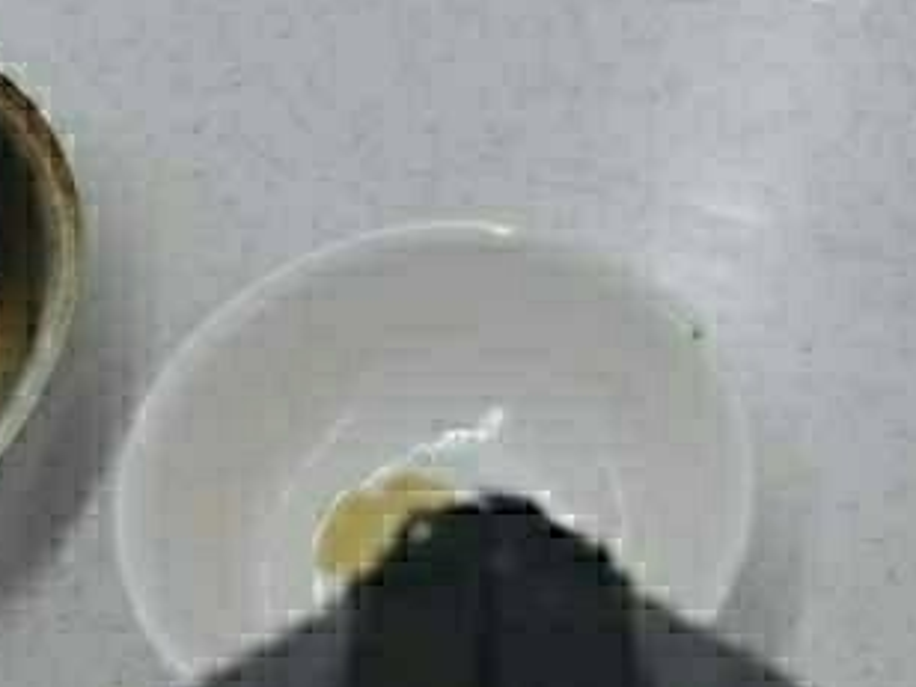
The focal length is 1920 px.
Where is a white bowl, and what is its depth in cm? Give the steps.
Location: (468, 355)
Edges: (121, 467), (739, 402)
Size in pixels = √((739 - 121)² + (467 - 402)²) = 621 px
Physical size ≈ 14.0 cm
Distance = focal length · physical size / size in pixels = 1920 · 14.0 / 621 = 43.3 cm
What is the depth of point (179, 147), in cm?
52.2
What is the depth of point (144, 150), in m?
0.523
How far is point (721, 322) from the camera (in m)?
0.478
